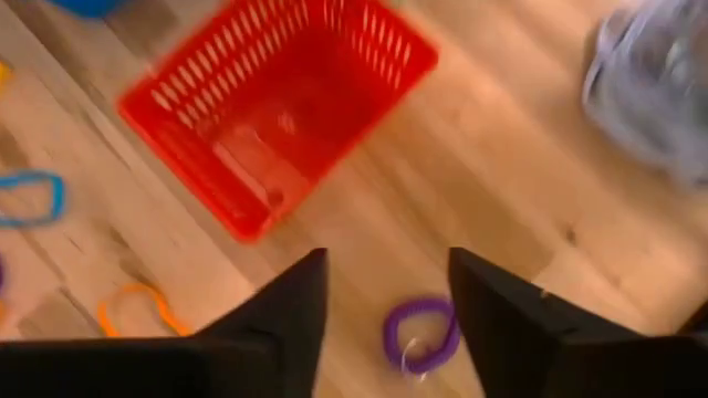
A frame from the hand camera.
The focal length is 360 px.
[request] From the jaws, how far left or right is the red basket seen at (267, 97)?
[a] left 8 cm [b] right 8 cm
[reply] a
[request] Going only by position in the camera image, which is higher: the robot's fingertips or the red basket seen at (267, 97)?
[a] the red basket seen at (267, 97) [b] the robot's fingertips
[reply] a
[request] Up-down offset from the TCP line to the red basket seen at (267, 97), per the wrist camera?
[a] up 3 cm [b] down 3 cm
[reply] a
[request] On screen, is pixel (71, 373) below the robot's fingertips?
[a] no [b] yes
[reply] b
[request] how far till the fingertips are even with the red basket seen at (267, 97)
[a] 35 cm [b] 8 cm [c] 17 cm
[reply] c
